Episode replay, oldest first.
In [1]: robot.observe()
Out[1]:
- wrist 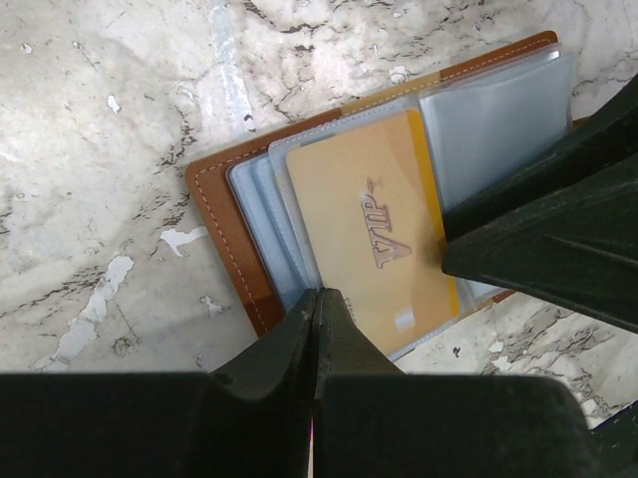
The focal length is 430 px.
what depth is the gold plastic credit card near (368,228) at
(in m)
0.153 meters
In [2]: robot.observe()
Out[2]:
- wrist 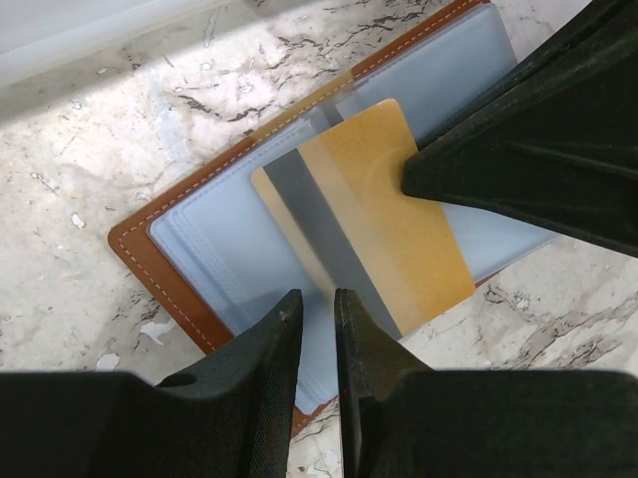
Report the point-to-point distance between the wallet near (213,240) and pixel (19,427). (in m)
0.114 meters
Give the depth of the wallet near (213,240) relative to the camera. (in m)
0.145 meters
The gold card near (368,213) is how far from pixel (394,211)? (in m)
0.009 meters
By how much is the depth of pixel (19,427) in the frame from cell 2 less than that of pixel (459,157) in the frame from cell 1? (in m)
0.134 meters
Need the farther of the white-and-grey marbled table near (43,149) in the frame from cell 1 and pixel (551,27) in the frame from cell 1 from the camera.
pixel (551,27) in the frame from cell 1
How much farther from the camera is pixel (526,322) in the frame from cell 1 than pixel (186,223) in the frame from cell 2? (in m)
0.069 meters
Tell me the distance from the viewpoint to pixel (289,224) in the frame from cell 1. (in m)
0.143 meters
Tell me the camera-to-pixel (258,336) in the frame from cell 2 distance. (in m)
0.099 meters
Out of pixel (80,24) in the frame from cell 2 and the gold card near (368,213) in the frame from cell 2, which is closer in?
pixel (80,24) in the frame from cell 2
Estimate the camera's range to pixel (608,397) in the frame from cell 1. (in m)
0.249 meters
